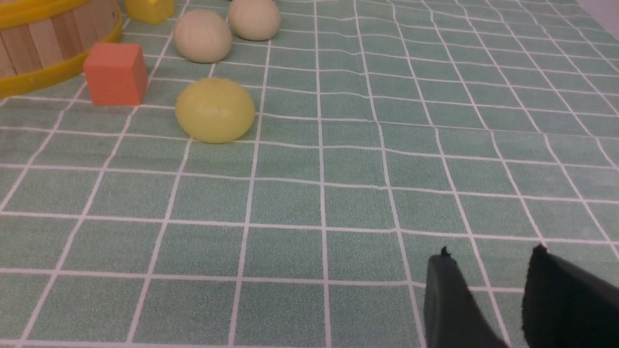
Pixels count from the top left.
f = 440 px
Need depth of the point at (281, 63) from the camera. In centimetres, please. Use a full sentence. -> Seen from the camera, the point at (281, 63) lies at a depth of 41.8cm.
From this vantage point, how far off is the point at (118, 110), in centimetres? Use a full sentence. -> From where the picture was taken, the point at (118, 110) is about 34.3cm away.
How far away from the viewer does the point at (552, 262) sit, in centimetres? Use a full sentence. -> The point at (552, 262) has a depth from the camera of 10.1cm.
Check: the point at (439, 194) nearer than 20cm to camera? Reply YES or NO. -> NO
